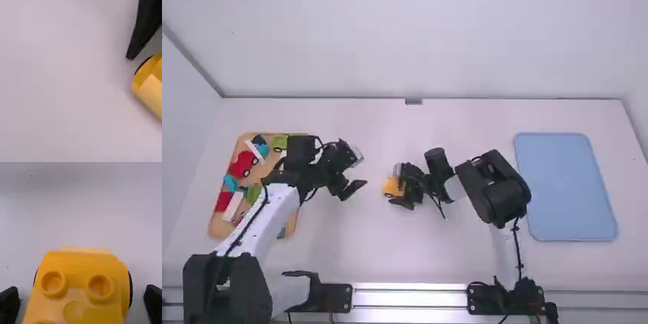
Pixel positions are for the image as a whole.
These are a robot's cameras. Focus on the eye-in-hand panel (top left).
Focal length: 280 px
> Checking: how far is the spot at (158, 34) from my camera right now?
The depth is 27.2 centimetres.
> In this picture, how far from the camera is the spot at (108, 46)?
It's 27.6 centimetres away.
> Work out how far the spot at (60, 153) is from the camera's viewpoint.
The spot at (60, 153) sits about 25.0 centimetres away.
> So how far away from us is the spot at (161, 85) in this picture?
Close to 21.4 centimetres.
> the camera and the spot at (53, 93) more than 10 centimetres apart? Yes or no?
yes
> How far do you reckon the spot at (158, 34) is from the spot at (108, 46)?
About 5.0 centimetres.
